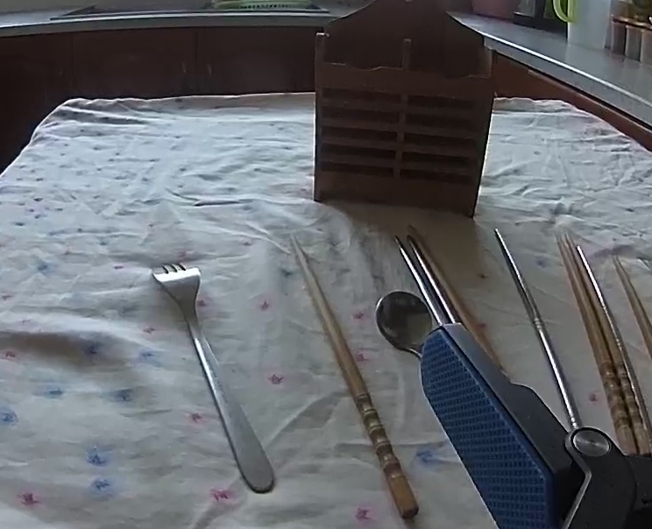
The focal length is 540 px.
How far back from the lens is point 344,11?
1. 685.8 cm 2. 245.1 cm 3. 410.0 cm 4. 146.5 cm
4
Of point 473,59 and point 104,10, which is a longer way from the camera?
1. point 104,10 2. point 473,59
1
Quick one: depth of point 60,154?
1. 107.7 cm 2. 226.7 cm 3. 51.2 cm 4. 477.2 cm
3
